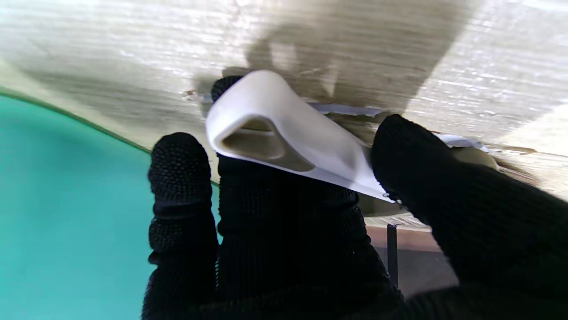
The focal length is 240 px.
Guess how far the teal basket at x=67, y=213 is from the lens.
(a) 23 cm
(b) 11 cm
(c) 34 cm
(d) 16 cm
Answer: (b)
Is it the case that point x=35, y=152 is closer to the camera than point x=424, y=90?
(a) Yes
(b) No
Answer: (b)
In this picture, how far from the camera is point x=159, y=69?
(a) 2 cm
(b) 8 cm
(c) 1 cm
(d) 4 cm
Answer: (b)
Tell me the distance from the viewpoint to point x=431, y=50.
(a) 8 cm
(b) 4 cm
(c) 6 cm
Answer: (c)
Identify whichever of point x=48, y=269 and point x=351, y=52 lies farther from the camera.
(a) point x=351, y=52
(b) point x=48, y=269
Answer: (b)
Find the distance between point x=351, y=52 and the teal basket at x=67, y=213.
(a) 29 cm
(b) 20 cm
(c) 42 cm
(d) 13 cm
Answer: (d)
